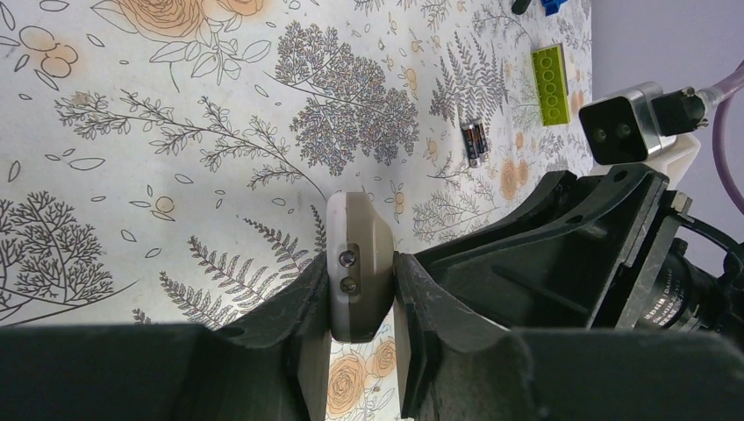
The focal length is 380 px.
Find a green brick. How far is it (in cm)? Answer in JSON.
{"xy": [548, 67], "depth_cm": 46.3}
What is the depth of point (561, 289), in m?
0.185
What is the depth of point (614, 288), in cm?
18.6
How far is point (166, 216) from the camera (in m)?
0.166
